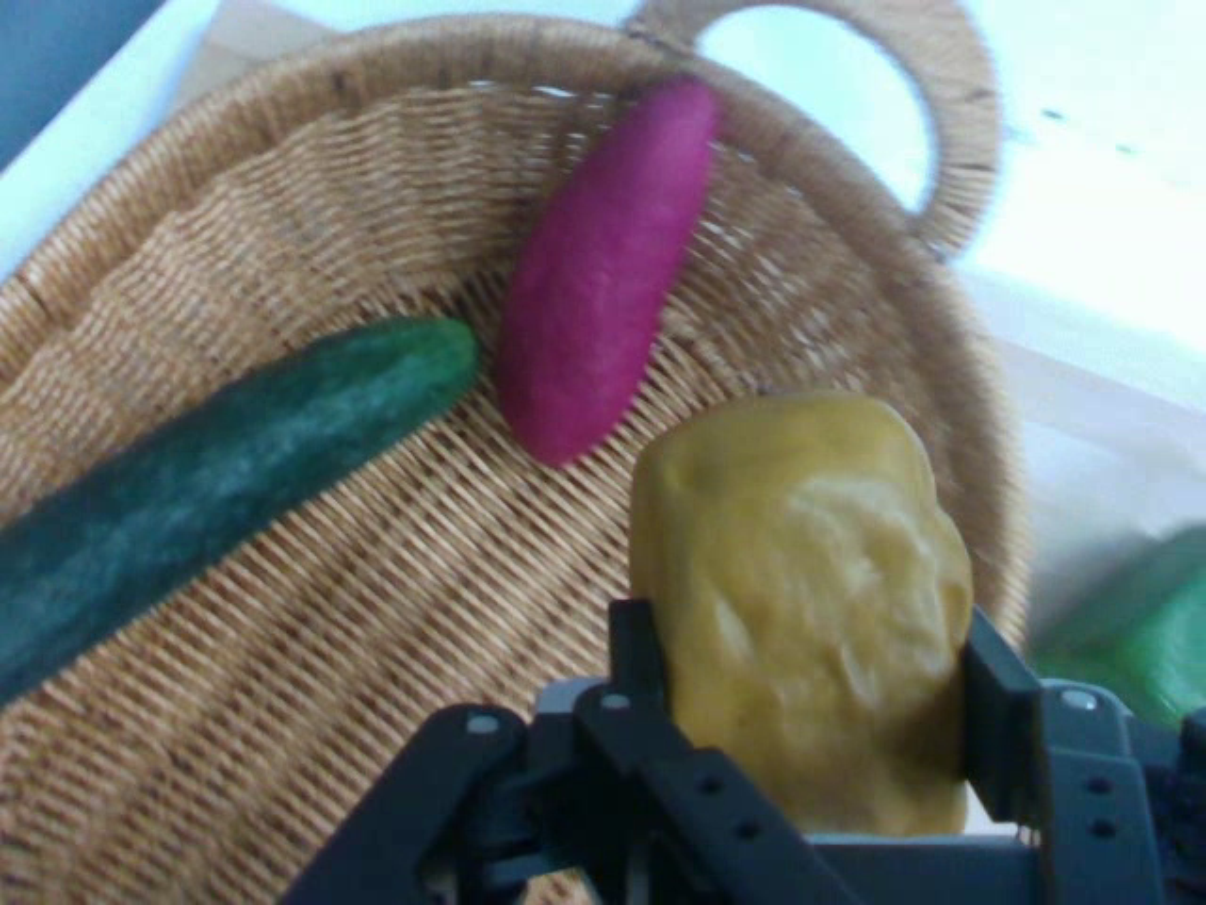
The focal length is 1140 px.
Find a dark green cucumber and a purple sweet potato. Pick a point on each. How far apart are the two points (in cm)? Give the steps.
Dark green cucumber: at (119, 538), depth ≈ 27.6 cm
Purple sweet potato: at (600, 259), depth ≈ 31.1 cm
Gap in the image plane ≈ 13.7 cm
Depth gap = 31.1 - 27.6 = 3.5 cm
Distance = sqrt(gap in the image plane^2 + depth gap^2) = sqrt(13.7^2 + 3.5^2) = 14.1 cm
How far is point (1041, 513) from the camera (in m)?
0.379
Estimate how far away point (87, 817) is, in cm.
32.3
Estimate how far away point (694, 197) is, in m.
0.314
